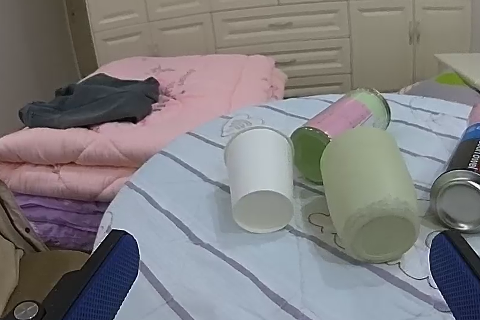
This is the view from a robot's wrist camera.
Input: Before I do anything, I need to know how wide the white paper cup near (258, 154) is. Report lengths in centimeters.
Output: I'd say 5.5 centimeters.
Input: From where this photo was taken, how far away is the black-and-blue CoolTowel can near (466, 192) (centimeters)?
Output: The black-and-blue CoolTowel can near (466, 192) sits about 26.4 centimeters away.
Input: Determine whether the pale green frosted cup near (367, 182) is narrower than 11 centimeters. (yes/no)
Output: yes
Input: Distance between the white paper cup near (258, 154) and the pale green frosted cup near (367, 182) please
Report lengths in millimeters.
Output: Somewhere around 106 millimeters.
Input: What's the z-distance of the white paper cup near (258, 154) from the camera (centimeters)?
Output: Maybe 32.7 centimeters.
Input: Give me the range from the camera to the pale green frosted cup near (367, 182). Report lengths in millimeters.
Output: Close to 265 millimeters.
